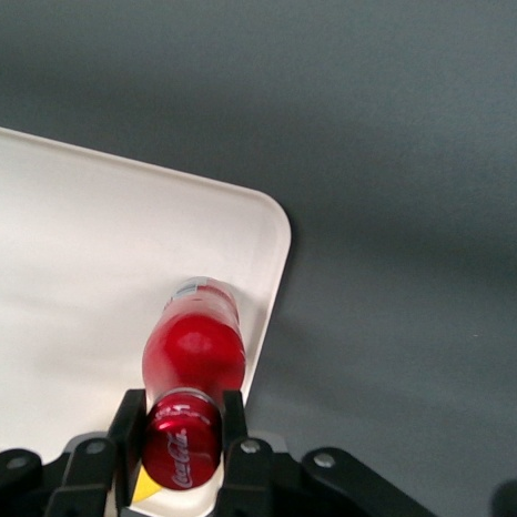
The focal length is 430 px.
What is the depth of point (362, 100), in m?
0.312
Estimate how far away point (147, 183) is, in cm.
33.3
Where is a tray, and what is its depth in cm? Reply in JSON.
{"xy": [16, 261], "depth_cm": 34.9}
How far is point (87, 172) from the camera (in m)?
0.338
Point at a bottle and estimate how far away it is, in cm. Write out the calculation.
Location: (193, 354)
Edges: (145, 383), (241, 383)
Size in the image = 241 - 145 = 96 px
Actual size ≈ 4.2 cm
Depth = focal length * actual size / size in the image = 430 * 4.2 / 96 = 18.8 cm
